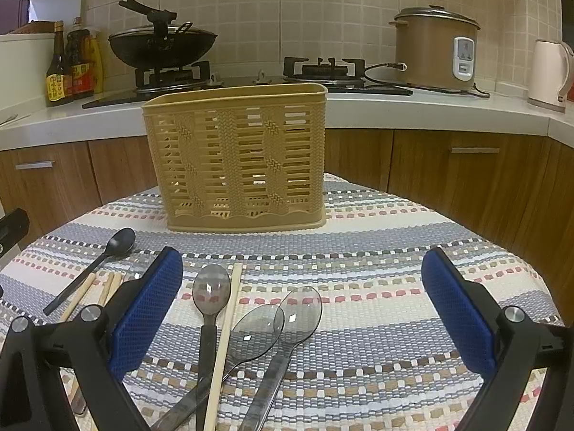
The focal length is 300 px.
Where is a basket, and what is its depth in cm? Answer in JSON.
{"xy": [237, 157], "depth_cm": 27.3}
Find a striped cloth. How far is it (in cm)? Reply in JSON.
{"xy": [373, 395], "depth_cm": 13.8}
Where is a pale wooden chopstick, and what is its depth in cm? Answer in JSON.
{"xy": [216, 384], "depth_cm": 14.4}
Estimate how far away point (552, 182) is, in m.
0.540
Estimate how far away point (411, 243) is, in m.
0.278
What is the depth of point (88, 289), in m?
0.207
